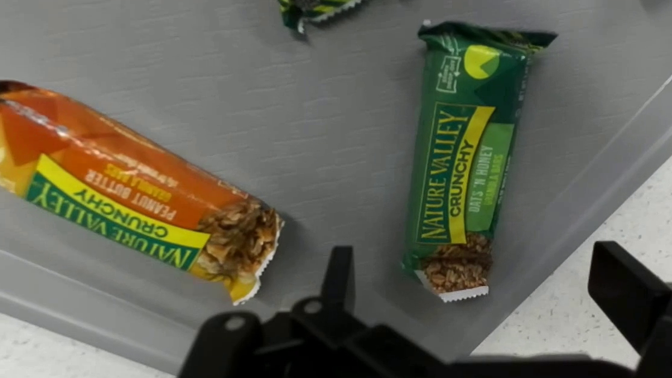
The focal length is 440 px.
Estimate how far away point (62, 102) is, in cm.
16.9
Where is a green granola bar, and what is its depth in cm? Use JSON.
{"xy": [478, 57], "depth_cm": 17.1}
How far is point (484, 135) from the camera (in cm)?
18.7
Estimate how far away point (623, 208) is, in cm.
24.4
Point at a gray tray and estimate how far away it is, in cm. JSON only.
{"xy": [285, 110], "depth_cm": 19.3}
